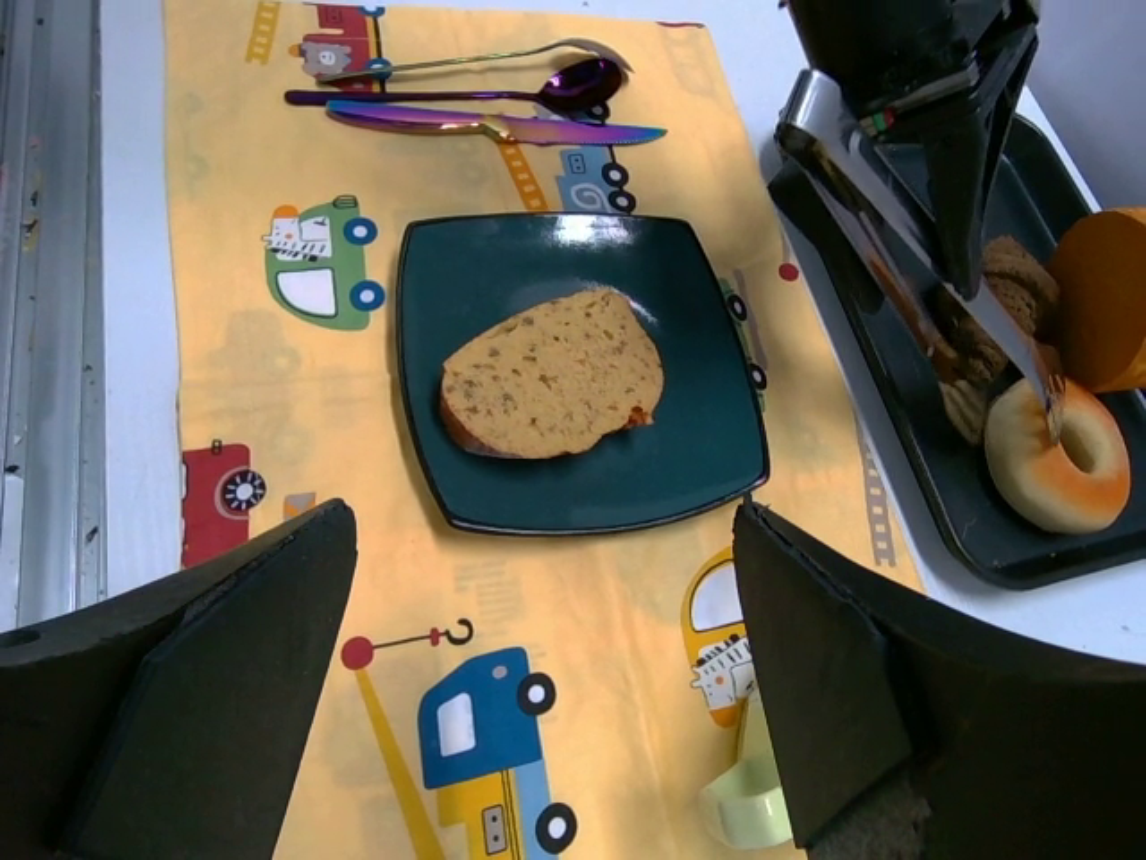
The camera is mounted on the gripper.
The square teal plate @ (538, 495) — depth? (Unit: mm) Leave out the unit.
331
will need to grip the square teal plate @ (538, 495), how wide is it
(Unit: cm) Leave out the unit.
18.5
